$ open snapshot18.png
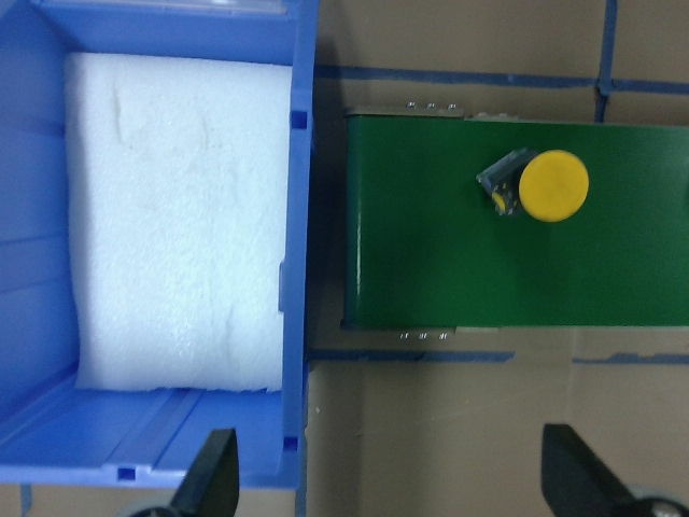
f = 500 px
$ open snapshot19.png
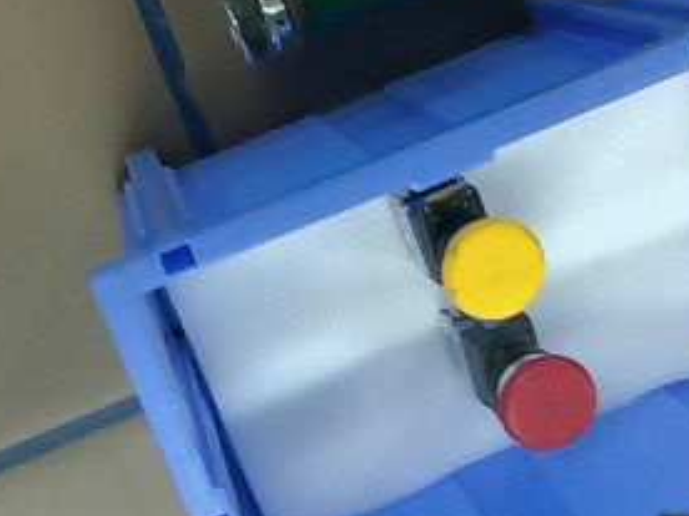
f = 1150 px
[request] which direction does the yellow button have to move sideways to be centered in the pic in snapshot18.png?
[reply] left
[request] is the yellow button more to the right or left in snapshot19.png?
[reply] right
